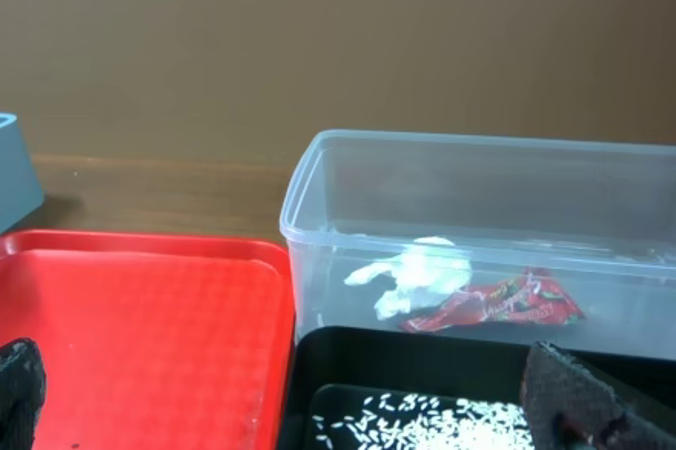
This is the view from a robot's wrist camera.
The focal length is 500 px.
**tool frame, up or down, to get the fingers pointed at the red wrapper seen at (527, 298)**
down

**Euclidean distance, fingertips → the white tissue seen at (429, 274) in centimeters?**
~20.7 centimetres

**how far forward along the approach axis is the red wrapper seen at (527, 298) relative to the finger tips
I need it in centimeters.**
~15.4 centimetres

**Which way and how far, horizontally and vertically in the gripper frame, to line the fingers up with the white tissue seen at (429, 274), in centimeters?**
right 8.3 centimetres and down 9.5 centimetres

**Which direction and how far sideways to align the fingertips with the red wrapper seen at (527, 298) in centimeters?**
right 13.6 centimetres

